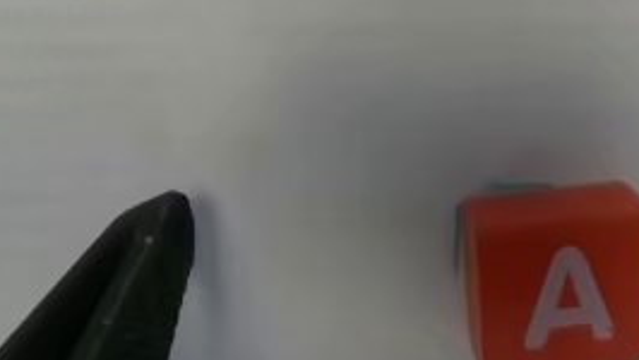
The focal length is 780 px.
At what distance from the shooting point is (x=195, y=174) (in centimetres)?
13.4

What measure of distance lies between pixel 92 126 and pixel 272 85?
0.030m

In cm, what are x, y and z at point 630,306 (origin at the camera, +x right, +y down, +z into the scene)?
(5.2, 2.1, 12.4)

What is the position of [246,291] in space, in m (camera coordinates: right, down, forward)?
(-0.013, 0.020, 0.140)

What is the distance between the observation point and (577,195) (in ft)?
0.424

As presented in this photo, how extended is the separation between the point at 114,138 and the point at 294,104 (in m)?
0.030

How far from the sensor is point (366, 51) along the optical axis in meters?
0.128

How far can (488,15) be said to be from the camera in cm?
12.7

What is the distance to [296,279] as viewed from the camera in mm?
140

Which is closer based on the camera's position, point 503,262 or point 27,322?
point 27,322

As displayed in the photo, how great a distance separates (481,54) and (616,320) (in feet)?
0.164

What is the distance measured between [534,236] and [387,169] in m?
0.028

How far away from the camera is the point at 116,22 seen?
12.7 cm

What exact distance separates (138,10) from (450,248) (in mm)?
65

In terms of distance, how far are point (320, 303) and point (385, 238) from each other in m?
0.017

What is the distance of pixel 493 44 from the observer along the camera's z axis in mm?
128

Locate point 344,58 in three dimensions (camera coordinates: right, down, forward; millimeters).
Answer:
(5, -19, 129)

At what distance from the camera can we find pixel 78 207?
13.6 centimetres

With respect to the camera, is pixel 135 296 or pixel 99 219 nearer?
pixel 135 296

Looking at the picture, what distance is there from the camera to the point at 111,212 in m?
0.136
